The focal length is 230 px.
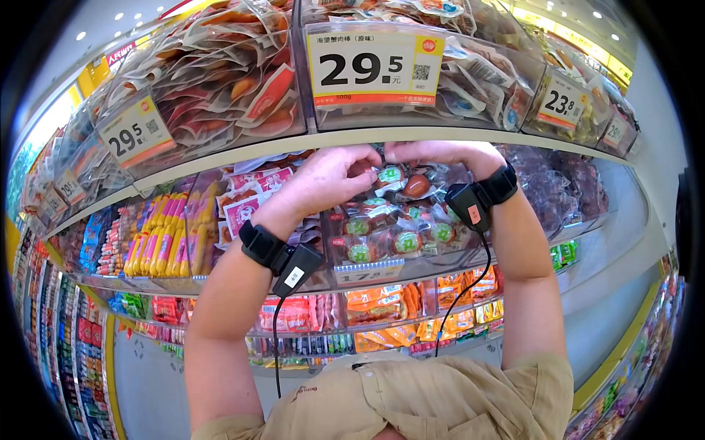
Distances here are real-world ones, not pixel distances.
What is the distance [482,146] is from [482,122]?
5.3 centimetres

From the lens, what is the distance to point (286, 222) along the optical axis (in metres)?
0.239

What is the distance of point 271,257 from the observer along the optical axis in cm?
24.0

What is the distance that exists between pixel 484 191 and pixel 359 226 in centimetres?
16.7

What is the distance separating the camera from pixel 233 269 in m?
0.222

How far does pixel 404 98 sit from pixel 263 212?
182 millimetres

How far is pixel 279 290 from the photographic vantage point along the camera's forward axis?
0.248m

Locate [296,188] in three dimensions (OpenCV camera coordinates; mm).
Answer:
(-58, -41, 240)

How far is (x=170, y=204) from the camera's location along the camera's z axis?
1.261ft

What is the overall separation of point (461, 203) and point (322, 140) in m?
0.172

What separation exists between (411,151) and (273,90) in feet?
0.580

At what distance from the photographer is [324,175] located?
24.1 cm

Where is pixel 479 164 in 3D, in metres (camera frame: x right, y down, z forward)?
(0.149, -0.071, 0.222)

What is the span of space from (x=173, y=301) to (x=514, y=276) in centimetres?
84.2

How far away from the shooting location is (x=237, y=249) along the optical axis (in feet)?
0.750

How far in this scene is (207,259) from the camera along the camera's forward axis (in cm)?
34.2

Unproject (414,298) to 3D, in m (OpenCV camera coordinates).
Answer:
(0.156, 0.178, 0.516)

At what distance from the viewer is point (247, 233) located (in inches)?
9.11
